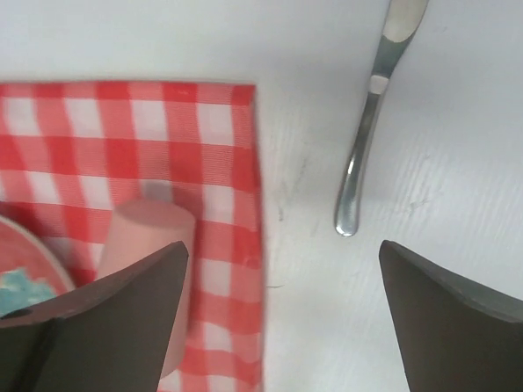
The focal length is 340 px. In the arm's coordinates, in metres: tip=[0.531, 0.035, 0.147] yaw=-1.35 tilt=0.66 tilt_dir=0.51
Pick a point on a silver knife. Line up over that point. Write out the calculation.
Silver knife: at (405, 13)
Spot straight below the gripper: (316, 198)
Error right in the image ~ 0.056 m
Error up in the image ~ 0.126 m
Image right, in the arm's axes = (cos(yaw), sin(yaw)) = (cos(-1.35), sin(-1.35)) = (0.219, -0.976)
Image up, in the arm's axes = (-sin(yaw), cos(yaw)) = (0.976, 0.219)
Move = error right * image right + error up * image up = 0.056 * (0.219, -0.976) + 0.126 * (0.976, 0.219) = (0.135, -0.027) m
New position = tip + move = (0.531, 0.035) + (0.135, -0.027) = (0.666, 0.008) m
Length of the move = sqrt(0.135**2 + (-0.027)**2) = 0.138 m
Lined up before moving (within 0.02 m)? 0.138 >= 0.02, so no
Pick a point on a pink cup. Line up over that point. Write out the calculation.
Pink cup: at (145, 226)
Spot straight below the gripper: (316, 198)
Error right in the image ~ -0.114 m
Error up in the image ~ -0.013 m
Image right, in the arm's axes = (cos(yaw), sin(yaw)) = (cos(-1.35), sin(-1.35)) = (0.219, -0.976)
Image up, in the arm's axes = (-sin(yaw), cos(yaw)) = (0.976, 0.219)
Move = error right * image right + error up * image up = -0.114 * (0.219, -0.976) + (-0.013) * (0.976, 0.219) = (-0.038, 0.108) m
New position = tip + move = (0.531, 0.035) + (-0.038, 0.108) = (0.493, 0.143) m
Length of the move = sqrt((-0.038)**2 + 0.108**2) = 0.114 m
Lined up before moving (within 0.02 m)? 0.114 >= 0.02, so no
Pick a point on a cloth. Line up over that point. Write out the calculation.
Cloth: at (86, 147)
Spot straight below the gripper: (316, 198)
Error right in the image ~ -0.197 m
Error up in the image ~ 0.038 m
Image right, in the arm's axes = (cos(yaw), sin(yaw)) = (cos(-1.35), sin(-1.35)) = (0.219, -0.976)
Image up, in the arm's axes = (-sin(yaw), cos(yaw)) = (0.976, 0.219)
Move = error right * image right + error up * image up = -0.197 * (0.219, -0.976) + 0.038 * (0.976, 0.219) = (-0.006, 0.201) m
New position = tip + move = (0.531, 0.035) + (-0.006, 0.201) = (0.525, 0.236) m
Length of the move = sqrt((-0.006)**2 + 0.201**2) = 0.201 m
Lined up before moving (within 0.02 m)? 0.201 >= 0.02, so no
